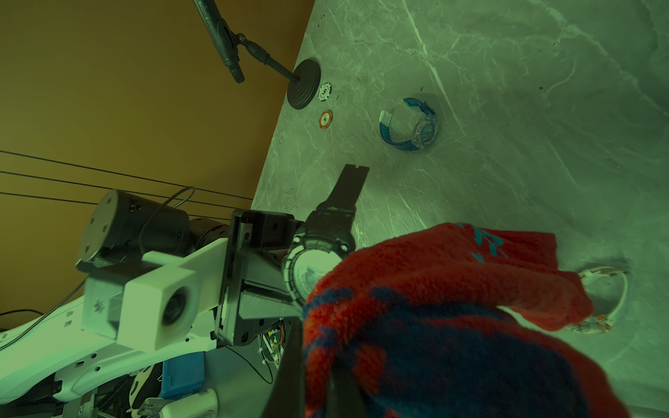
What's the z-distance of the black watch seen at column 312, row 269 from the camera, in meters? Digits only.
0.15

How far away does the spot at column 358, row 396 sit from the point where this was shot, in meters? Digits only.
0.06

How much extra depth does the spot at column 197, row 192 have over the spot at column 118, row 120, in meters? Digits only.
0.14

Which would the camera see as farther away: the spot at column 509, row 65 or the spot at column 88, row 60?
spot at column 88, row 60

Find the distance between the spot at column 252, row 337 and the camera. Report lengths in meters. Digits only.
0.19

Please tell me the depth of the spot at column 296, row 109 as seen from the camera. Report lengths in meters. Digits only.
0.60

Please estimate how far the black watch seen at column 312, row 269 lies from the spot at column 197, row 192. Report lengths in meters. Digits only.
0.60

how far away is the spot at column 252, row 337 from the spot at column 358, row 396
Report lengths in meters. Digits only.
0.16

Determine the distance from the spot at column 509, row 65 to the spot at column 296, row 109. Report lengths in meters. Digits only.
0.44

